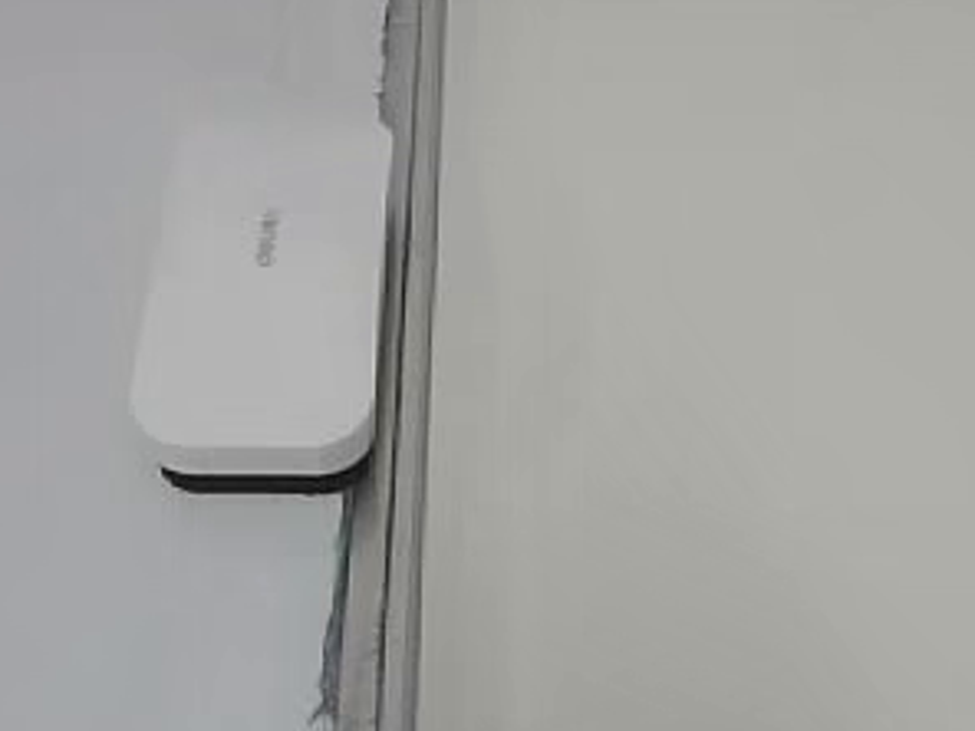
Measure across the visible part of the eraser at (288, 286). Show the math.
Real size ≈ 6.4 cm
Endpoints: (148, 280), (385, 291)
Size in pixels = √((385 − 148)² + (291 − 280)²) = 237 px
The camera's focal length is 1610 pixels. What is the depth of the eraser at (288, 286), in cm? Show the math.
Depth = focal length × real size ÷ size in pixels = 1610 × 6.4 ÷ 237 = 43.5 cm
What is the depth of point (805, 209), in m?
0.511
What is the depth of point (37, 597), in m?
0.397
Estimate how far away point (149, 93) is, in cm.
52.1
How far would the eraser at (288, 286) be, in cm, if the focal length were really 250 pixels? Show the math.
Depth = focal length × real size ÷ size in pixels = 250 × 6.4 ÷ 237 = 6.8 cm
